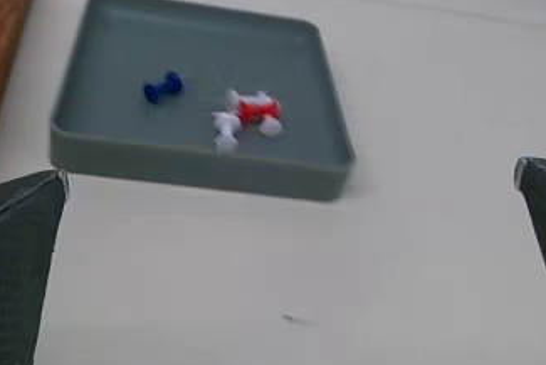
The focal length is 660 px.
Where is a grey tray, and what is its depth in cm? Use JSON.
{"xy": [135, 37], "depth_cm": 25.3}
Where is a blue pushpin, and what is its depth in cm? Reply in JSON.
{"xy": [173, 84], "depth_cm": 23.1}
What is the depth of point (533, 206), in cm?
9.9
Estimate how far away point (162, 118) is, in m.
0.22
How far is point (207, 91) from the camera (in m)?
0.24
